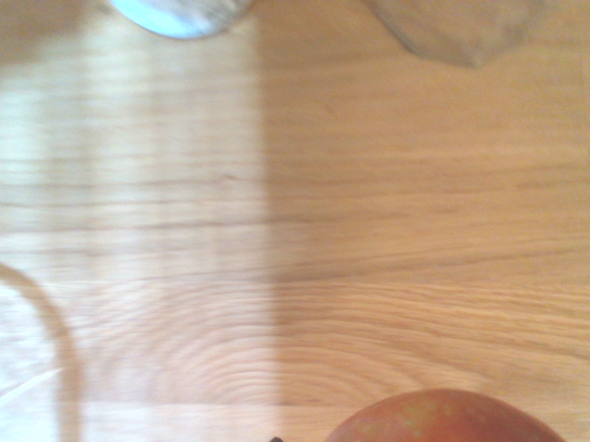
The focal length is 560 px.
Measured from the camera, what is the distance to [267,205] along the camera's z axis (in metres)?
0.28

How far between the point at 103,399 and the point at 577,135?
0.26 m

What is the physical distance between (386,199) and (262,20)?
0.11m

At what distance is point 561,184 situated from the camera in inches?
10.49

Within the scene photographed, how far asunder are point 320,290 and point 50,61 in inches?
6.96

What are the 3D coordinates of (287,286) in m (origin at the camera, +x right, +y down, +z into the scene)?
(-0.004, 0.035, 0.276)

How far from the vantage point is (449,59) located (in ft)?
0.88

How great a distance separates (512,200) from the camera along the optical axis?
26.8cm

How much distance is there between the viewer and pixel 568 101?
0.872 feet

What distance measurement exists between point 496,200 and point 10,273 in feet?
0.81

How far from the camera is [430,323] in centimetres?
27.1

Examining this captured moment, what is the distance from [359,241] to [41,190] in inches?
6.41

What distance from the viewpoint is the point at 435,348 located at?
27.0 cm

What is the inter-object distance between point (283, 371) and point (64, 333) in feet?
0.37

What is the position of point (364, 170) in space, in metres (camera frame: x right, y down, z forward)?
(0.033, -0.022, 0.273)

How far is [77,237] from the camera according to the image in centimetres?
28.5

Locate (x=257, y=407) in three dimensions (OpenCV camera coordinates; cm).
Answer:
(-1.9, 9.4, 27.6)

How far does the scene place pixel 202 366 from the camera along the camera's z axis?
277mm
